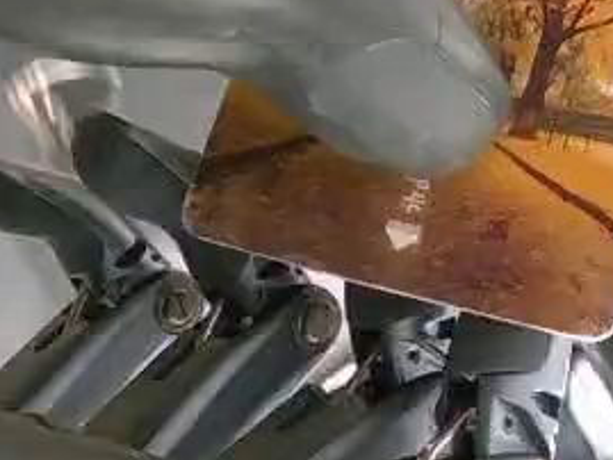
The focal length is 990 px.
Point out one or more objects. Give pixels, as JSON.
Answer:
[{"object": "card", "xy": [495, 28]}]

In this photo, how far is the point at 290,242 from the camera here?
0.413 feet

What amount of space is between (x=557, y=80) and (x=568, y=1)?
0.011 metres

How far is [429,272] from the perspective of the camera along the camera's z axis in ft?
0.401

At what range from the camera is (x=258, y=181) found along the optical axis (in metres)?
0.128

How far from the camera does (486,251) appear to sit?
0.399 ft

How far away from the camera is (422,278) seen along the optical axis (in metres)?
0.122

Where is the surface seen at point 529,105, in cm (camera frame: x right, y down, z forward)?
(2.8, -1.6, 12.3)

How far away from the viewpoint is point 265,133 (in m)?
0.129

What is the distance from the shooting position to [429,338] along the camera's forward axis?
141mm

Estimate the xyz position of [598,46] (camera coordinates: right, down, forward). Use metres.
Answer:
(0.037, -0.024, 0.123)

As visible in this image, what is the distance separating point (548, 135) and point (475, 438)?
0.042 meters

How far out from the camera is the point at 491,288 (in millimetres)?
121
